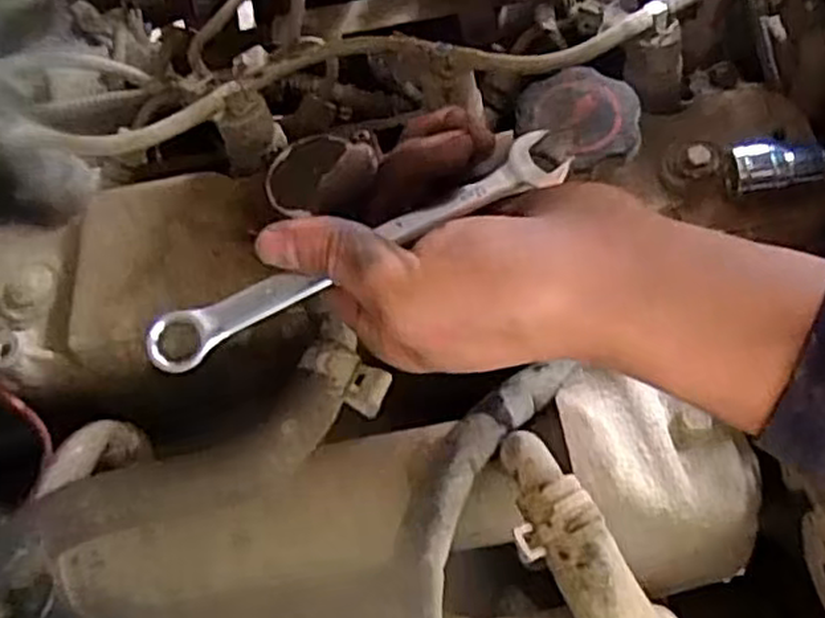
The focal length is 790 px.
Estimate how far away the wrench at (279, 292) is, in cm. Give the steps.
Edges: (153, 368), (569, 158)
True size across the view ≈ 16.4 cm
Size in the image = sqrt((569 - 153)^2 + (368 - 158)^2) = 466 px
Depth = focal length * true size / size in the image = 790 * 16.4 / 466 = 27.8 cm
